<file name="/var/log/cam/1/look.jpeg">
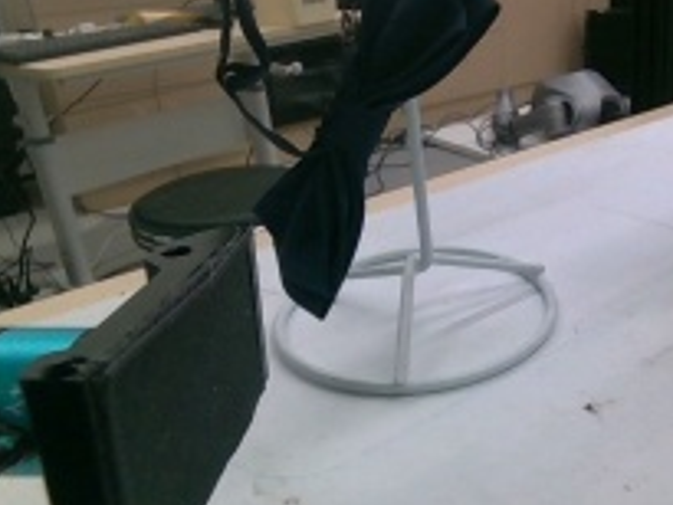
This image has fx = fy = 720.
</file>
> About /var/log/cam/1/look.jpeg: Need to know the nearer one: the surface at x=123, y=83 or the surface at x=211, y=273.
The surface at x=211, y=273.
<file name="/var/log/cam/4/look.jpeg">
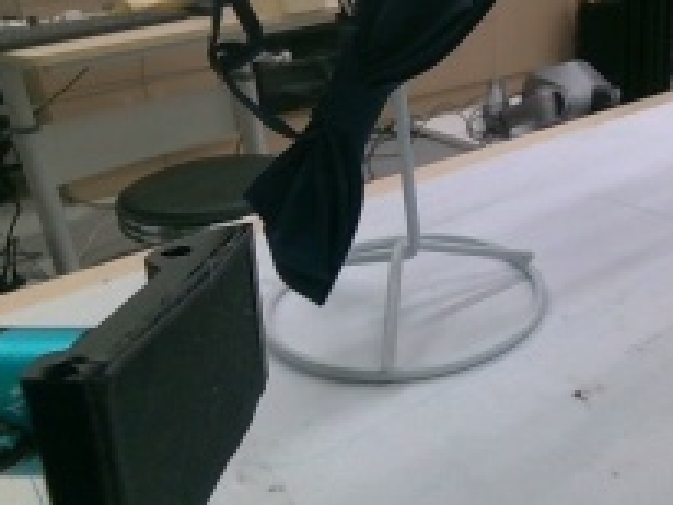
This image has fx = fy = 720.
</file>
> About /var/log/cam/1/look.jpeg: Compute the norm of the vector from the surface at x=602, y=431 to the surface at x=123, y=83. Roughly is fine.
244 centimetres.
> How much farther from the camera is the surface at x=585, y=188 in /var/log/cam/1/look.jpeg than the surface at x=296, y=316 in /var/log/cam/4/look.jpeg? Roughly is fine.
12 centimetres.
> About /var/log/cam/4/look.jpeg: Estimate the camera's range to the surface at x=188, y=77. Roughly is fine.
245 centimetres.
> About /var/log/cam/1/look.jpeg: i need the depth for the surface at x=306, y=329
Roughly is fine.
35 centimetres.
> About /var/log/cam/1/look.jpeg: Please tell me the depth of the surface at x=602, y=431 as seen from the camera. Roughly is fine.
25 centimetres.
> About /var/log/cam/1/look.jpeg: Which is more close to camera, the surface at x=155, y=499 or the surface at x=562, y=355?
The surface at x=155, y=499.
